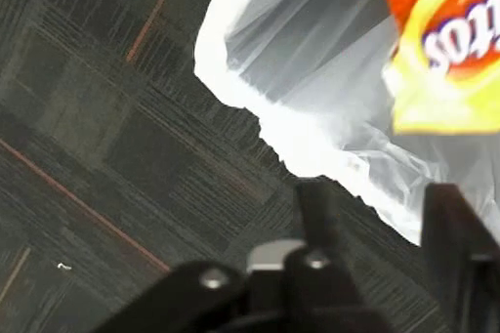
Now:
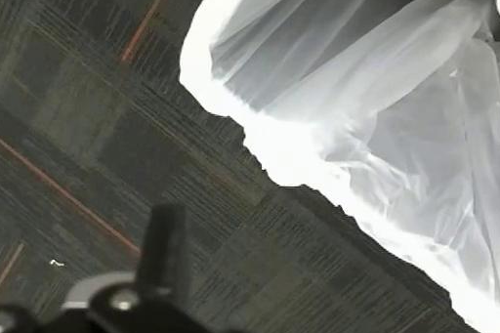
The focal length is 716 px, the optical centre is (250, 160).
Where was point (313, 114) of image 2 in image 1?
[330, 105]
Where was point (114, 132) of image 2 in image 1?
[120, 133]
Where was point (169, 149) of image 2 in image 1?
[175, 149]
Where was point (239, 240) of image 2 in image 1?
[247, 239]
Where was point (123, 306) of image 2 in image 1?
on the gripper
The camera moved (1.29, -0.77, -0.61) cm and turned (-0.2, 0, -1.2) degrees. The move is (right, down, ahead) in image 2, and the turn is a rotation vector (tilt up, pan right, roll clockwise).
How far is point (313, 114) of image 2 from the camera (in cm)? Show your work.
Match in image 1: (330, 105)
Lens distortion: small
Corrected for the turn = (330, 105) rotated by (0.2, 0, 1.2) degrees = (331, 104)
Shift in x = 331 − 313 = 18 px
Pixels from centre = 331 − 250 = 81 px
Depth = (focal length × move right − pixels from centre × move ahead) ÷ shift = (716 × 1.29 − 81 × (-0.61)) ÷ 18 = (923.64 − (-49.41)) ÷ 18 = 973.05 ÷ 18 = 54.1 cm
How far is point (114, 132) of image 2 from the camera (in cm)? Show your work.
Match in image 1: (120, 133)
Lens distortion: small
Corrected for the turn = (120, 133) rotated by (0.2, 0, 1.2) degrees = (121, 128)
Shift in x = 121 − 114 = 7 px, too small to triangulate
Depth ≈ 151.1 cm
